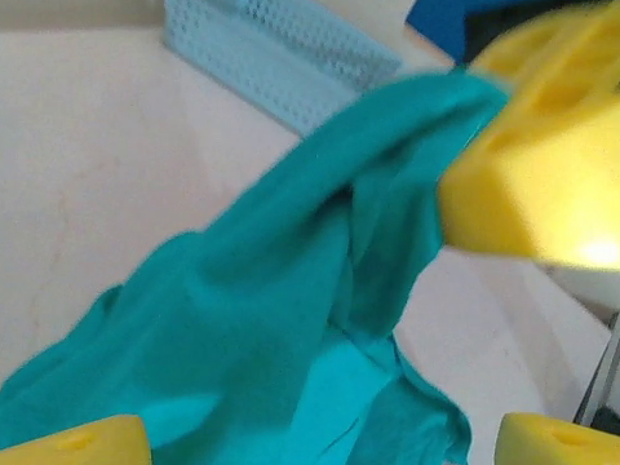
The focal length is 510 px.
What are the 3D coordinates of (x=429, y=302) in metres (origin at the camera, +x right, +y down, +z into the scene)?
(0.127, 0.075, 0.536)

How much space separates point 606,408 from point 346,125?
0.562m

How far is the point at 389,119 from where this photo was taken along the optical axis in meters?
0.100

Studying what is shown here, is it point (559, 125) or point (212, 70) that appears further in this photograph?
point (212, 70)

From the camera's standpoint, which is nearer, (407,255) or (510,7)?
(407,255)

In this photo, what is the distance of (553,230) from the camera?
88mm

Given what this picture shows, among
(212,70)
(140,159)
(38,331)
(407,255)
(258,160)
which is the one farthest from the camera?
(212,70)

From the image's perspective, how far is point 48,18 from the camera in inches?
23.83

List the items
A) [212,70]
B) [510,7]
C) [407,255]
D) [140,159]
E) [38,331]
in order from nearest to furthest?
[407,255] < [510,7] < [38,331] < [140,159] < [212,70]

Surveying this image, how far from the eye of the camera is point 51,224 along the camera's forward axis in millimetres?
411

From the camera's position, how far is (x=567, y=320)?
2.031 ft

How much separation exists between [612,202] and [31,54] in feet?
1.991

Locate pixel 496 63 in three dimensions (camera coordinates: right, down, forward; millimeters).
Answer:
(43, -39, 119)

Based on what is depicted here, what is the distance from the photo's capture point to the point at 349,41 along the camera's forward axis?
0.767 m

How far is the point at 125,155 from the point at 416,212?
1.509ft

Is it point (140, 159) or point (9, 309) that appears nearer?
point (9, 309)

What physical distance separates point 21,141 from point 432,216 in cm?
46.9

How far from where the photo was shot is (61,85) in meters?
0.532

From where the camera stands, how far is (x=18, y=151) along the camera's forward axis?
1.475ft

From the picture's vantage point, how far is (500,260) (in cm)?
65.1

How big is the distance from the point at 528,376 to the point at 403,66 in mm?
464

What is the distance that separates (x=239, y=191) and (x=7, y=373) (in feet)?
0.911

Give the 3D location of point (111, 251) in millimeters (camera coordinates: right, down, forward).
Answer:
(-162, 16, 417)
